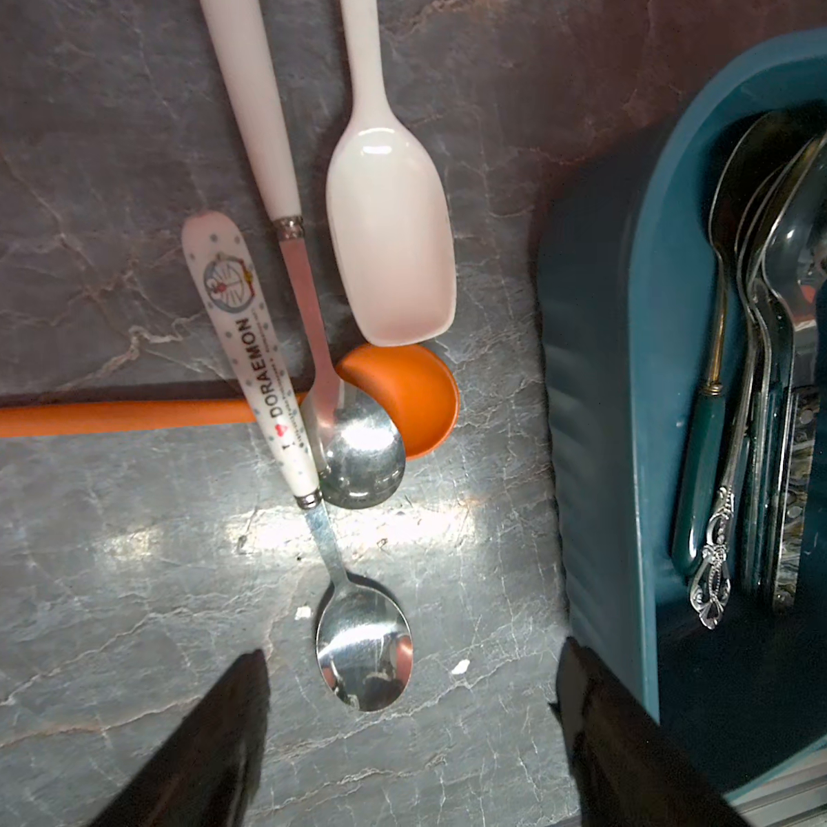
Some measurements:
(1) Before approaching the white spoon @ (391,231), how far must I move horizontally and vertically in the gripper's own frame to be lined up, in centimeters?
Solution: Left by 1 centimeter, up by 7 centimeters.
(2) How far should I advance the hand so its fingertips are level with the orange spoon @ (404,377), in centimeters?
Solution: 8 centimeters.
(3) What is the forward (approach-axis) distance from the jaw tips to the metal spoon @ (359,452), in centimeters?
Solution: 7 centimeters.
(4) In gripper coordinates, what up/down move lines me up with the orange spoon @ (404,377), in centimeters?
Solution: Up by 3 centimeters.
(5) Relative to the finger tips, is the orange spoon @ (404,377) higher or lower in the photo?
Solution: The orange spoon @ (404,377) is higher in the photo.
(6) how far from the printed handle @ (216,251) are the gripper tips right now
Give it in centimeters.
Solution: 10 centimeters.
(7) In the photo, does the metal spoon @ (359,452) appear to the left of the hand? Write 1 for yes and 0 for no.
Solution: 1
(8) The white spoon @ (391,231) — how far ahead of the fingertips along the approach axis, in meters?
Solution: 0.09 meters.
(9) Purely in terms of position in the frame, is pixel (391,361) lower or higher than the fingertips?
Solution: In the frame, pixel (391,361) appears higher than the fingertips.
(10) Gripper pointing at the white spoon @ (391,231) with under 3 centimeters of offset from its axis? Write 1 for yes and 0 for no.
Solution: 0
